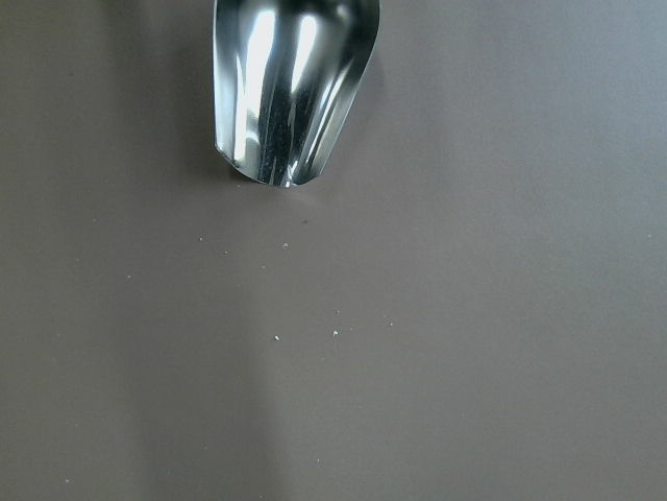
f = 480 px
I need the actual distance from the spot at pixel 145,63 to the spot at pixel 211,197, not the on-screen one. Roughly 9.8 centimeters.
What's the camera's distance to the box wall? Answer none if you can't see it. none
